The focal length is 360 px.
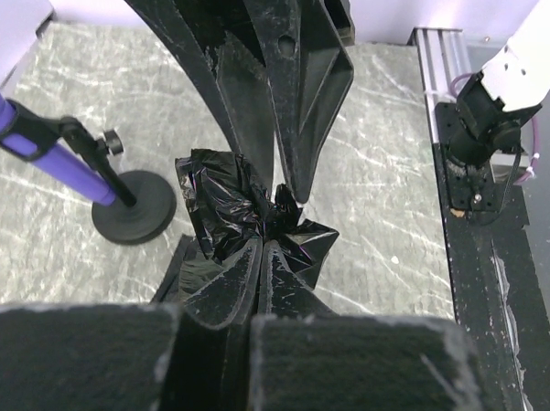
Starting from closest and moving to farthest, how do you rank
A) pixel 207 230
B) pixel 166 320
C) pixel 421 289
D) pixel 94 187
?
pixel 166 320
pixel 207 230
pixel 94 187
pixel 421 289

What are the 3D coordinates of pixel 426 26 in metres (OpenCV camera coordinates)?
(0.296, -0.351, 0.688)

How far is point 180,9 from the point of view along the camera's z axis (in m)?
0.14

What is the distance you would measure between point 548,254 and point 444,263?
15.0 centimetres

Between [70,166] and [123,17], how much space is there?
472mm

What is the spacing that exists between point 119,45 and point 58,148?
0.39 m

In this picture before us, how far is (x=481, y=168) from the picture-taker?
0.53 meters

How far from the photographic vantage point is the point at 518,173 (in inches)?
21.30

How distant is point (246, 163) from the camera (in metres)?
0.15

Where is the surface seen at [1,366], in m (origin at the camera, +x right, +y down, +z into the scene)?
(-0.024, 0.014, 0.031)

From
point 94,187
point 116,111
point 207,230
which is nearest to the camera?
point 207,230

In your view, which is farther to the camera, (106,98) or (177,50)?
(106,98)

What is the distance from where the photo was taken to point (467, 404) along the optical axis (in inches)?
1.13

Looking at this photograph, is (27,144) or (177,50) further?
(27,144)

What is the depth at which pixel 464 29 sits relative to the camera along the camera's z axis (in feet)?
2.25

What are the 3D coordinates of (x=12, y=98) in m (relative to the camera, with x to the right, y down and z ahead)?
(-0.445, -0.182, 0.606)

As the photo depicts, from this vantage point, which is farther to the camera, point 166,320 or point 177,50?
point 177,50

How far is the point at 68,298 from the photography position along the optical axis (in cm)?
45.9

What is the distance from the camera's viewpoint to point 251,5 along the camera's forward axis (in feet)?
0.43

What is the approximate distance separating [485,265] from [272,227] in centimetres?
44.6

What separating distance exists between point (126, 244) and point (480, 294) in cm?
47.8

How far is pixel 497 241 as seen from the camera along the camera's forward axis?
0.49 m

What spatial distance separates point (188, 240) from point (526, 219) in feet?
1.59
